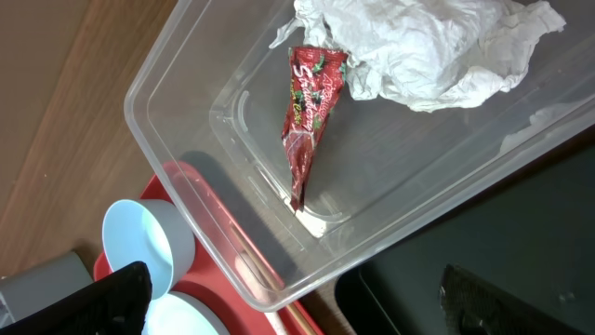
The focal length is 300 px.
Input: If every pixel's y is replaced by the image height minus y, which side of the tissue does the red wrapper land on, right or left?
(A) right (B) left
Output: B
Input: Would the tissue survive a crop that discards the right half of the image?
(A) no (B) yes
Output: A
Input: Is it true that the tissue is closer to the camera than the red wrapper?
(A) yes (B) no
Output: A
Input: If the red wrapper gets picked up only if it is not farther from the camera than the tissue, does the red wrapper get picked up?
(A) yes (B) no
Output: B
